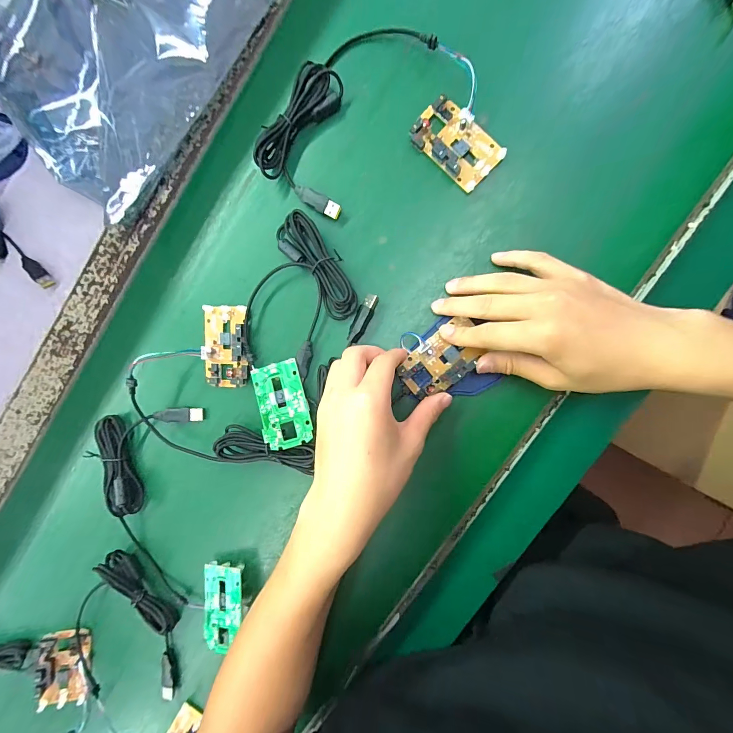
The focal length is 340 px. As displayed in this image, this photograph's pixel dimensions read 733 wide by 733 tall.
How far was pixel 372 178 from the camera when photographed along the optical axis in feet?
1.031

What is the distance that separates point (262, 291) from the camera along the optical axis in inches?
12.80

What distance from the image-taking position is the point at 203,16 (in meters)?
0.324

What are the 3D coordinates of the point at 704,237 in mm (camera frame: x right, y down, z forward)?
(274, -104, 274)

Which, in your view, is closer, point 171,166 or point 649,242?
point 649,242

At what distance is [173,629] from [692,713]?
421 millimetres

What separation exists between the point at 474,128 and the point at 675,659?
396 mm

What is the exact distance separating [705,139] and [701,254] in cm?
9.8

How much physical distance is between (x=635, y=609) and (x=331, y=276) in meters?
0.340

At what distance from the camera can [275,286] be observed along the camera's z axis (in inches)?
12.87

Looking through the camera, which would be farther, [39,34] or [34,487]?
[34,487]

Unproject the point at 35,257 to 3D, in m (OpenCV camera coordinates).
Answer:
(-0.358, -0.118, 0.365)

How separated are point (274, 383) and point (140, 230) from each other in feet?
0.697

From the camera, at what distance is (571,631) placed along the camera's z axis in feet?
0.832

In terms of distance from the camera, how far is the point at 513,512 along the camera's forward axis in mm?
304

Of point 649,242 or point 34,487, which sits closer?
point 649,242

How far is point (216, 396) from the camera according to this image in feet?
1.116

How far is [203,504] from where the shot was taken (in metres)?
0.372

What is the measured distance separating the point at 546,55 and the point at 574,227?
166mm

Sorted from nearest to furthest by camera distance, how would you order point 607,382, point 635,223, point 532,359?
point 607,382 → point 532,359 → point 635,223

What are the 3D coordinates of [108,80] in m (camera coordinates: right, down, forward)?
(-0.238, -0.265, 0.312)

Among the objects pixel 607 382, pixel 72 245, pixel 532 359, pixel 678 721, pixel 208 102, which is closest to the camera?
pixel 678 721

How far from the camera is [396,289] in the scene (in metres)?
0.313
